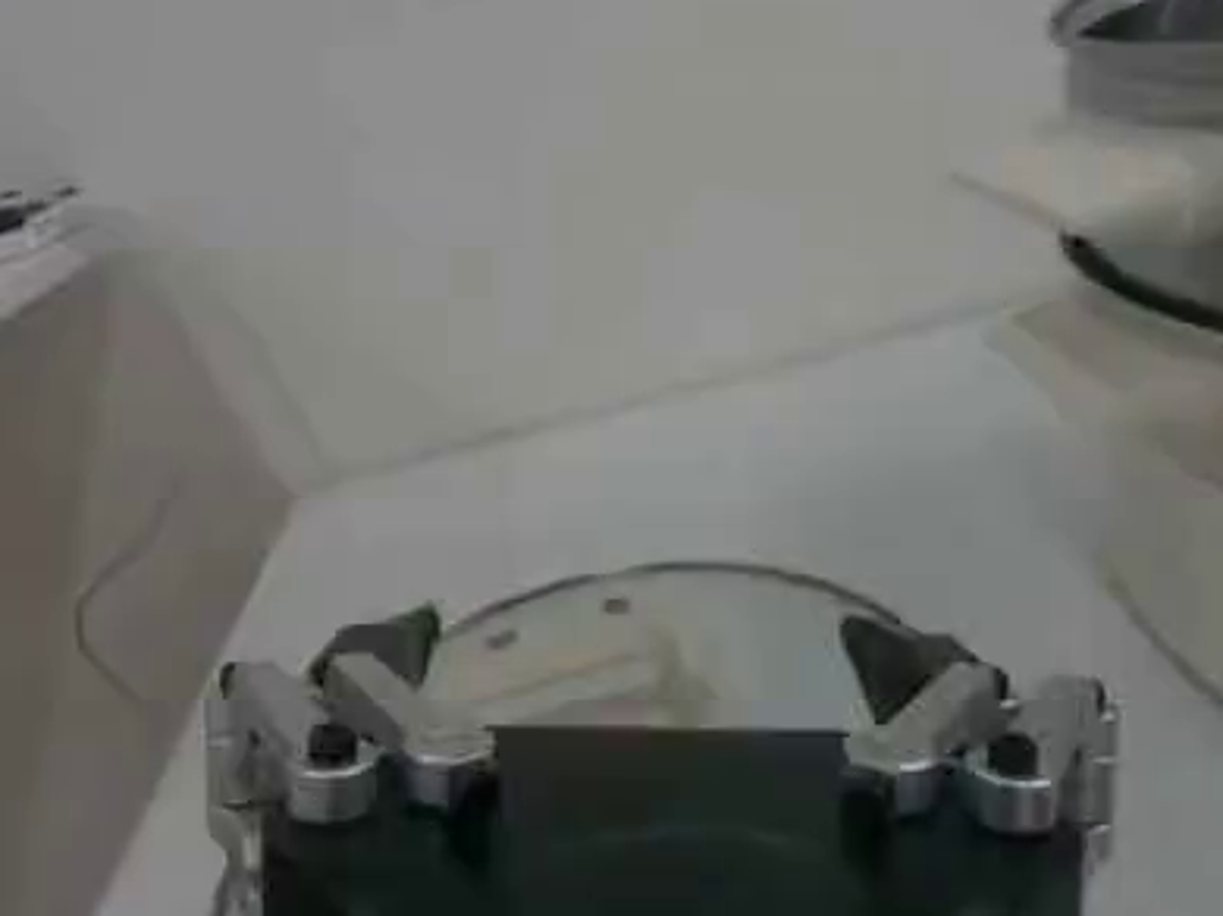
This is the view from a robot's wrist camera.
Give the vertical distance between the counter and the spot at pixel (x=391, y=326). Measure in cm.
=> 10
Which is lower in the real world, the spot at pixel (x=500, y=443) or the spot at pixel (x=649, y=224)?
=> spot at pixel (x=500, y=443)
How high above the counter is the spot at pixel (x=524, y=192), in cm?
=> 16
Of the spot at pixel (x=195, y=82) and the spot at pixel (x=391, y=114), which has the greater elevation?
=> spot at pixel (x=195, y=82)
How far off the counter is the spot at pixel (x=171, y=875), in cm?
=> 0
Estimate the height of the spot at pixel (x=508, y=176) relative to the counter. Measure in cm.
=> 17
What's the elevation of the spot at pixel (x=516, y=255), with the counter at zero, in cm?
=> 12
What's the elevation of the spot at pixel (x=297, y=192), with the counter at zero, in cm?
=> 20
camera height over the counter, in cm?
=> 29
